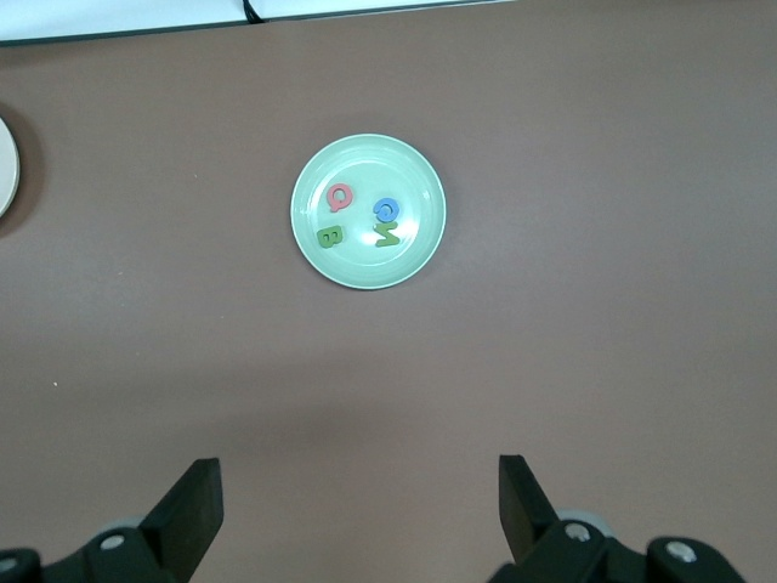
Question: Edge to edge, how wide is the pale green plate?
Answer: 19.6 cm.

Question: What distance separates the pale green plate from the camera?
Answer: 61.5 cm.

